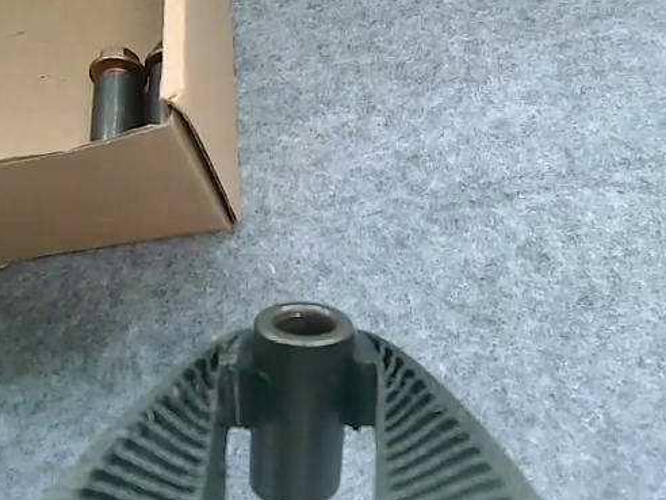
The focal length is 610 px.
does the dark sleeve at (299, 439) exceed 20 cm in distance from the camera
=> No
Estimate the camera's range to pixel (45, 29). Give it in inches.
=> 10.6 in or so.
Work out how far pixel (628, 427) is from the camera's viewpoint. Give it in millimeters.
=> I'd say 169 mm.
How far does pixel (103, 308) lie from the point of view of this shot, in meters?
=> Roughly 0.206 m.
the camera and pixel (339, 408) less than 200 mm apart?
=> Yes
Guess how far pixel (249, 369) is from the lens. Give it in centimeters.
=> 11.5 cm, roughly.
